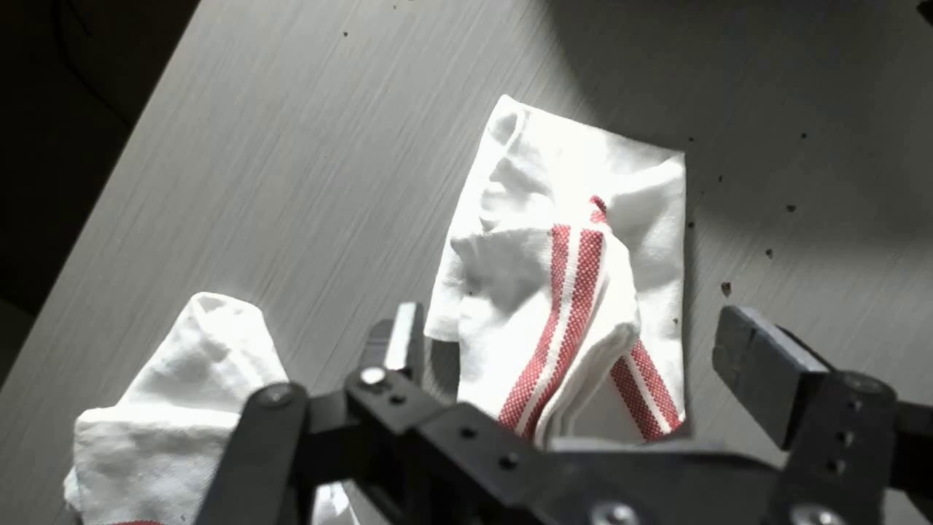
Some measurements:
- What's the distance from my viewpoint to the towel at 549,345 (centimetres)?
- 25.0 centimetres
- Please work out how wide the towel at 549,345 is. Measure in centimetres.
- 14.1 centimetres
